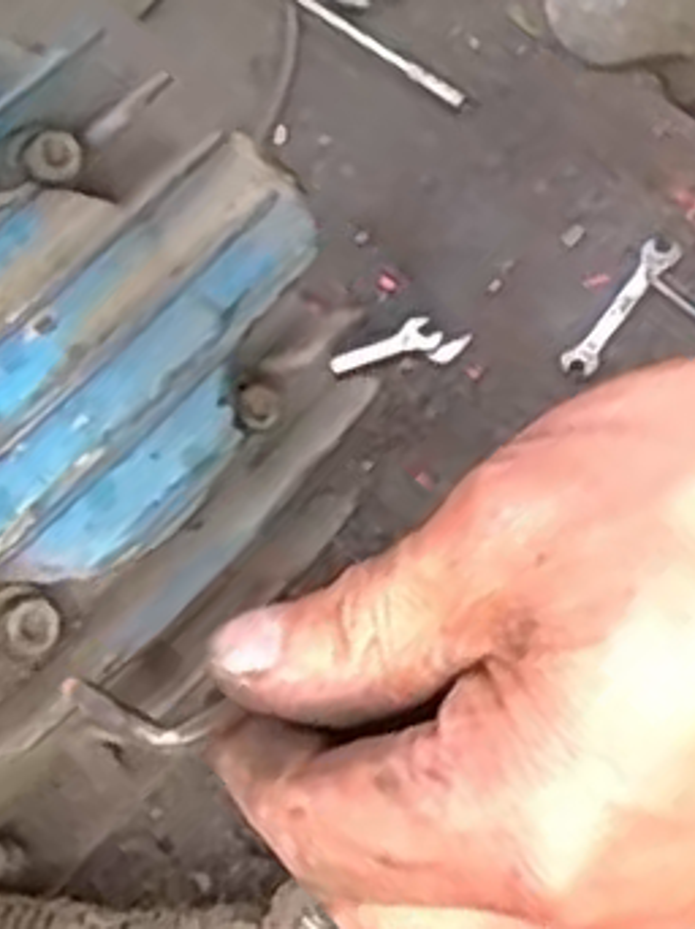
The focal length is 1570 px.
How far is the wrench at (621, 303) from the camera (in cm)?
118.8
